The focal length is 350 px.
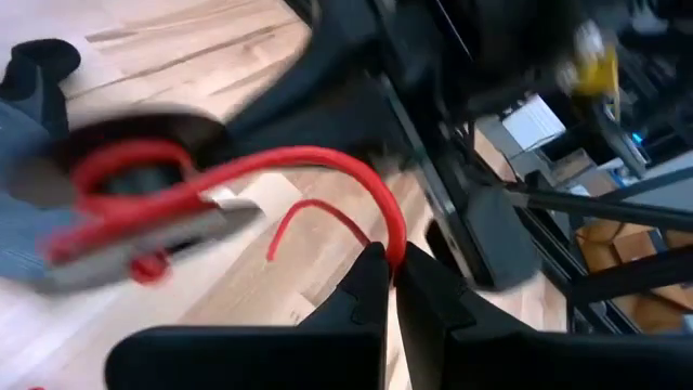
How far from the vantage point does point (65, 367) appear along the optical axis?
0.187 metres

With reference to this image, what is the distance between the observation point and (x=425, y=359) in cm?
6.9

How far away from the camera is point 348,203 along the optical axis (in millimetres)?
368

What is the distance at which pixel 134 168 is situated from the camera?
11.0 cm

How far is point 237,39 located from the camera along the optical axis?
1.276 feet

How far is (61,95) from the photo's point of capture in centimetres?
23.2

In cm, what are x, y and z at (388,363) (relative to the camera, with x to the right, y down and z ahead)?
(3.4, 14.4, 30.5)

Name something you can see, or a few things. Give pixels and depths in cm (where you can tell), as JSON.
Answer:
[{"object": "red wire", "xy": [312, 155]}, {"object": "bend", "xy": [395, 234], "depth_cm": 9.4}]

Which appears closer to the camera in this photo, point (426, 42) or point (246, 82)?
point (426, 42)

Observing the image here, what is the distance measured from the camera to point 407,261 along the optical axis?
8.8 cm

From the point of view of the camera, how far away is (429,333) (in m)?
0.066

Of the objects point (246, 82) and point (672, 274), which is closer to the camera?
point (246, 82)

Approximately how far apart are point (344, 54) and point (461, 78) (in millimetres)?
43

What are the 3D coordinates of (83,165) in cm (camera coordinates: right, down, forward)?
(-7.9, -1.0, 10.2)

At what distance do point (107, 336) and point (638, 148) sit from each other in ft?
3.194

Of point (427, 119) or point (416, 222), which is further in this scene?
point (416, 222)

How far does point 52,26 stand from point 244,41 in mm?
171

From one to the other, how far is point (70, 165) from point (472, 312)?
11.4 centimetres
